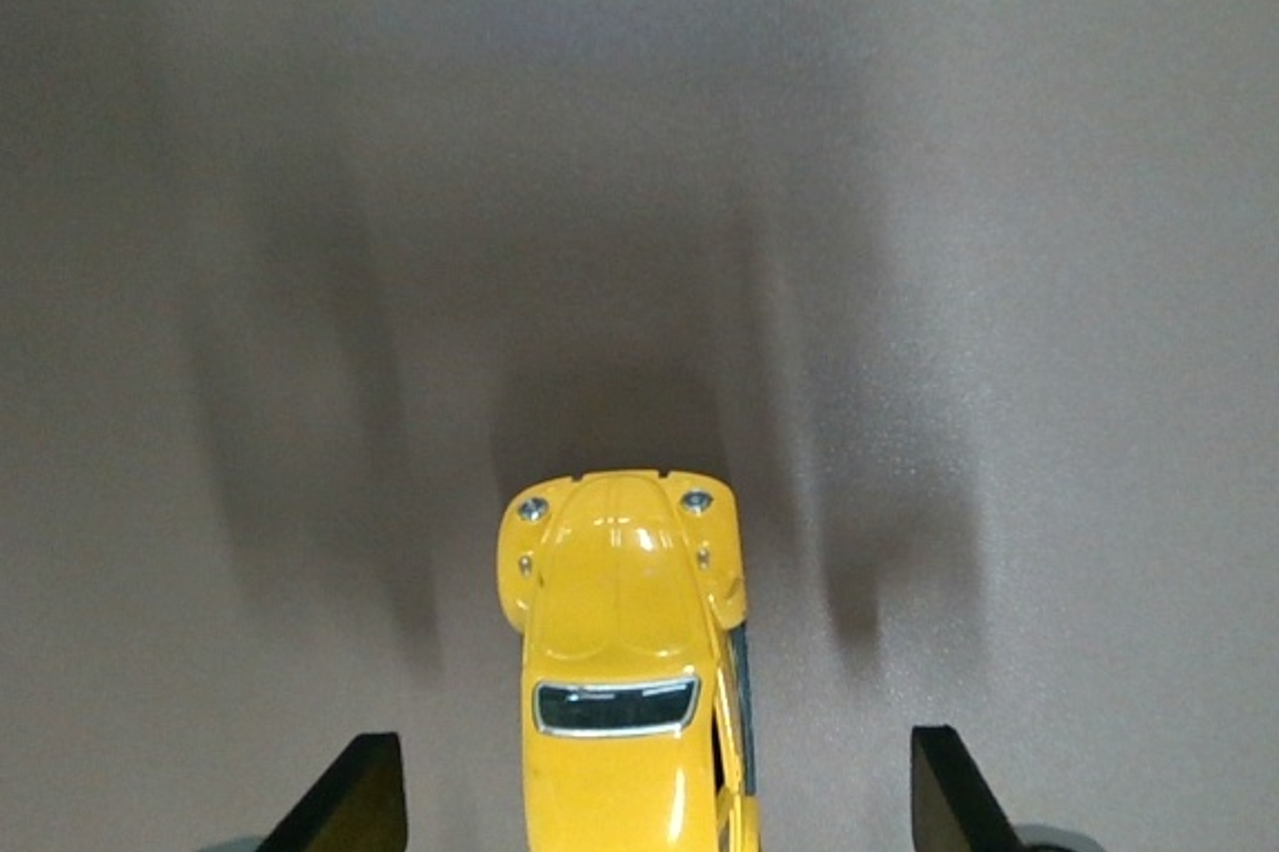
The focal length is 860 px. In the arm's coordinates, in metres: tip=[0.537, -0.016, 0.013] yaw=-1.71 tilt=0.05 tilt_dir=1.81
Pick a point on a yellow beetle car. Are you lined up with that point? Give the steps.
Yellow beetle car: pixel (635, 737)
Where the gripper would land: (660, 739)
Gap right in the image: about 0.000 m
Gap up in the image: about 0.016 m
Image right, in the arm's axes = (cos(yaw), sin(yaw)) = (cos(-1.71), sin(-1.71)) = (-0.139, -0.990)
Image up, in the arm's axes = (-sin(yaw), cos(yaw)) = (0.990, -0.139)
Move = gap right * image right + gap up * image up = 0.000 * (-0.139, -0.990) + 0.016 * (0.990, -0.139) = (0.016, -0.002) m
Target = tip + move = (0.537, -0.016) + (0.016, -0.002) = (0.553, -0.018) m
Length of the move = sqrt(0.016^2 + (-0.002)^2) = 0.016 m
Lined up (within 0.02 m)? 0.016 < 0.02, so yes
